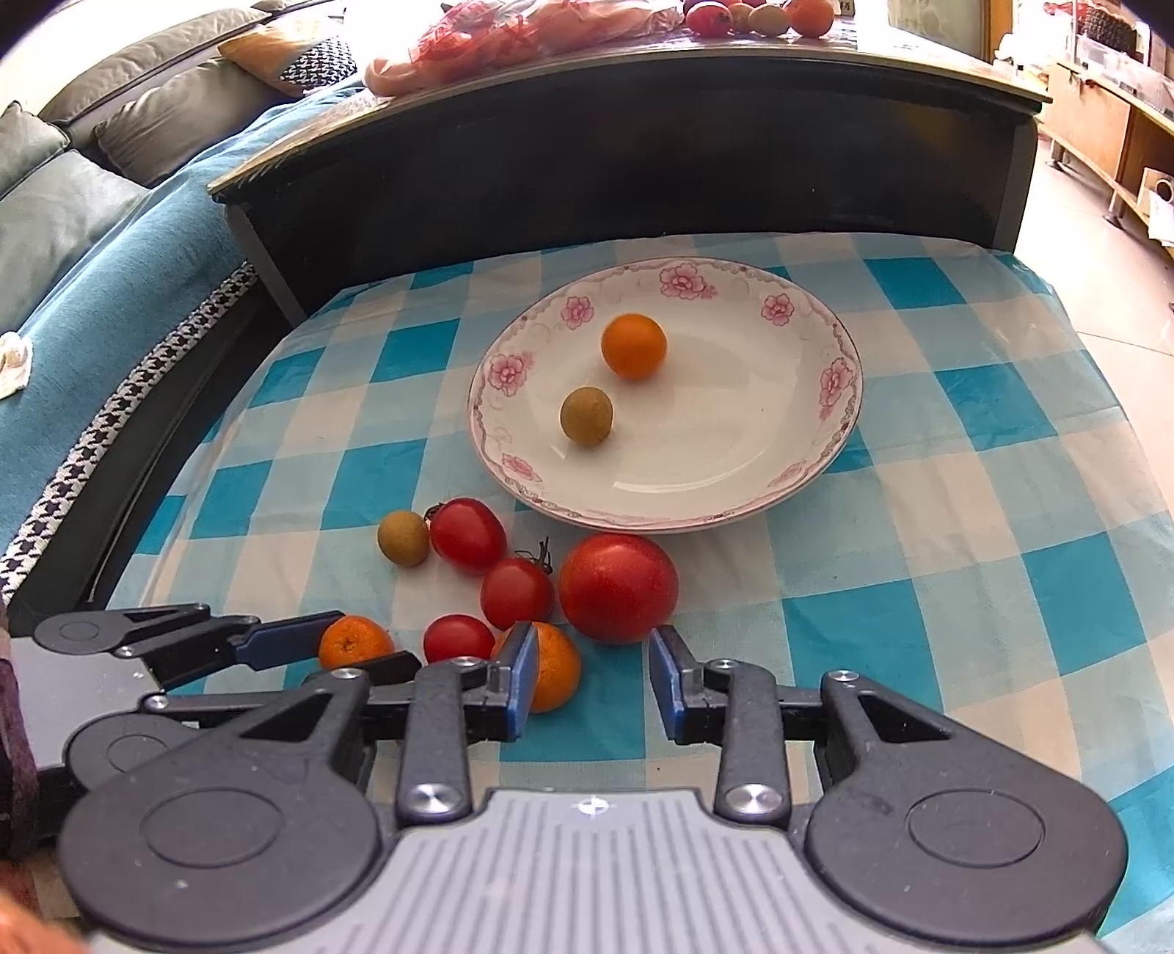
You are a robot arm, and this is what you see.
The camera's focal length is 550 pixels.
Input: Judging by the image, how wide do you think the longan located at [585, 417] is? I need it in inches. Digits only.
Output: 1.0
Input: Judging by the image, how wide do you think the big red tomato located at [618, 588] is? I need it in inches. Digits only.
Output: 1.7
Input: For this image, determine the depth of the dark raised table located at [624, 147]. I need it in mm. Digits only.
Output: 301
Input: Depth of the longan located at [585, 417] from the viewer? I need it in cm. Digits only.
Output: 24.2
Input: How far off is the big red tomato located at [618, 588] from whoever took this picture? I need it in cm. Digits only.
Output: 18.2
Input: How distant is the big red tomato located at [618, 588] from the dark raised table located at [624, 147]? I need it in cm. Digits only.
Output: 29.1
